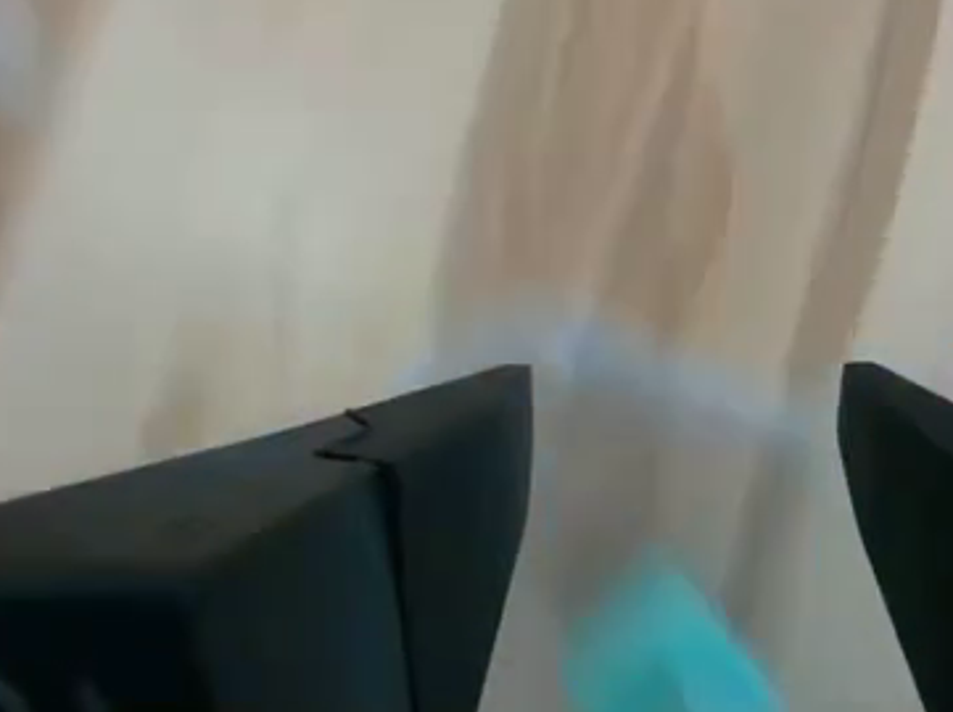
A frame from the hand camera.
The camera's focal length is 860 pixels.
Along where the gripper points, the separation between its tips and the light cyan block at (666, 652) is 6.4 cm.
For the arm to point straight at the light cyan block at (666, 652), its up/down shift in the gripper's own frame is 10.4 cm down.
